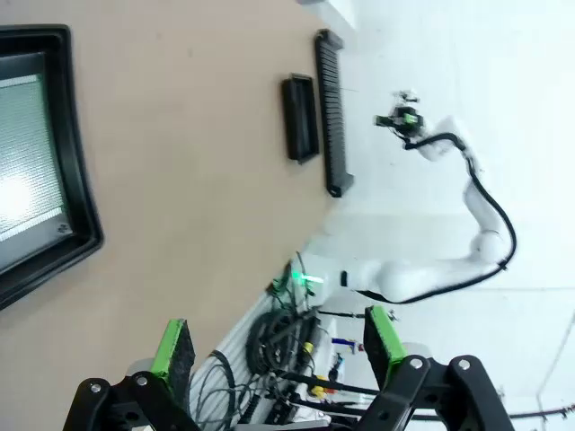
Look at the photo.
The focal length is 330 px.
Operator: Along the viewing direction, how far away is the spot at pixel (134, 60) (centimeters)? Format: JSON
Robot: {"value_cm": 28.6}
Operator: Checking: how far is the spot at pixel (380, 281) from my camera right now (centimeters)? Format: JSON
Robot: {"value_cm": 101.2}
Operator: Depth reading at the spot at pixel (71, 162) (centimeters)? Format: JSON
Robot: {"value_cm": 21.6}
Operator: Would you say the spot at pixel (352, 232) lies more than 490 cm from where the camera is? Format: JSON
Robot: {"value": false}
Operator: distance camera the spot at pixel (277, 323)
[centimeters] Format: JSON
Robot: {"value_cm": 92.0}
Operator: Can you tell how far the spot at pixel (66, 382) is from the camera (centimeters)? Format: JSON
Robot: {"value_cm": 21.8}
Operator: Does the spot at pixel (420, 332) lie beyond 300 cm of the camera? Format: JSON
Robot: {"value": false}
